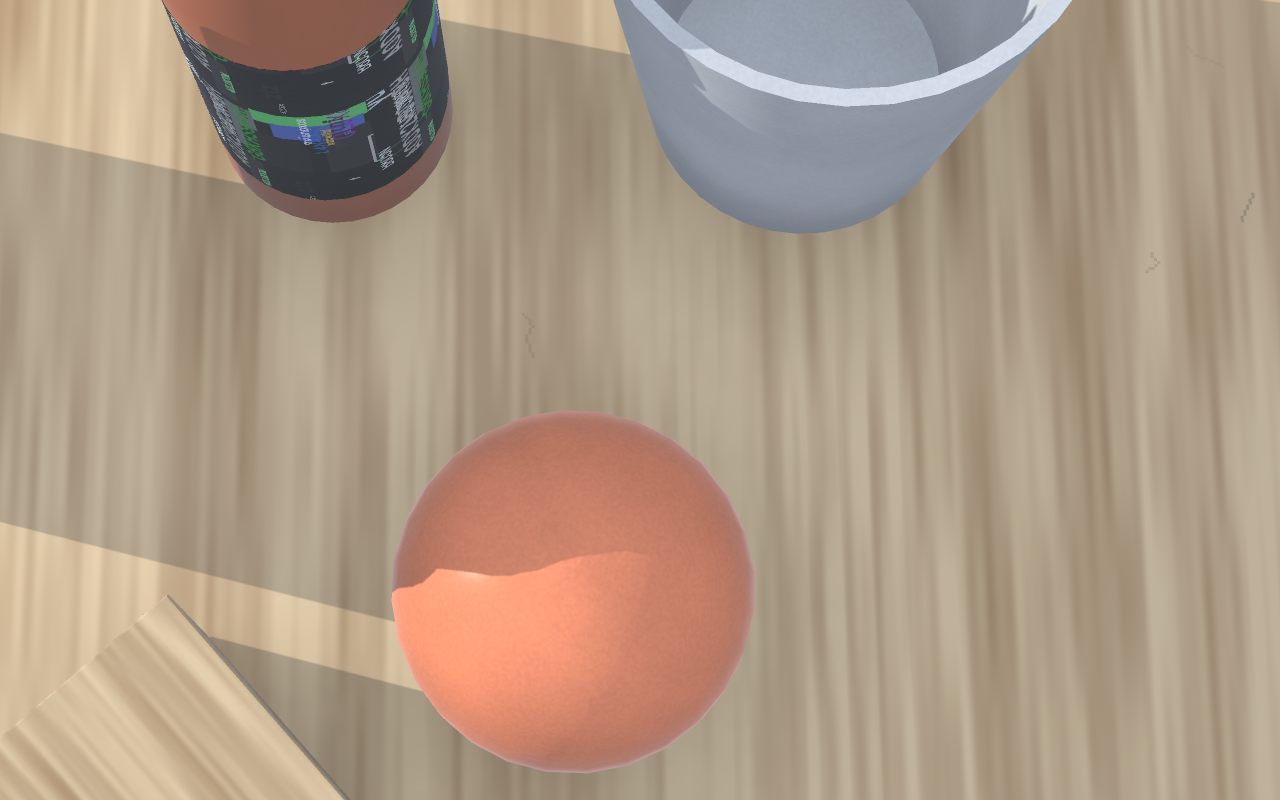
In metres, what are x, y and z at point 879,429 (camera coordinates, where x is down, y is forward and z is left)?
(0.006, 0.531, -0.048)

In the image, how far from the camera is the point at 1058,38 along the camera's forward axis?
55.1 centimetres

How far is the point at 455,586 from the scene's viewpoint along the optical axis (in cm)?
46.2

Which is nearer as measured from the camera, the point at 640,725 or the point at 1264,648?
the point at 640,725

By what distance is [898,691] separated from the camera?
0.518 metres

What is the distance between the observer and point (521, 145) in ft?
1.784

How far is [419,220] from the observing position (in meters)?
0.540

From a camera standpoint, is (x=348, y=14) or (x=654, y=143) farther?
(x=654, y=143)

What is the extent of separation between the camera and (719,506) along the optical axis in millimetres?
476

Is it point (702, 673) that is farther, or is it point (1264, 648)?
point (1264, 648)

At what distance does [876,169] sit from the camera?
483mm

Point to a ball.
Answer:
(573,591)

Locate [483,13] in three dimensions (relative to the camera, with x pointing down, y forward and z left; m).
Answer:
(-0.080, 0.551, 0.033)

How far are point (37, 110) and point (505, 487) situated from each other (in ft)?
0.488

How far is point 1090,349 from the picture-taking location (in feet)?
1.756

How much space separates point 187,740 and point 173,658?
1.5 cm

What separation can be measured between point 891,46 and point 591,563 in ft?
0.486

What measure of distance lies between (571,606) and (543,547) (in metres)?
0.011
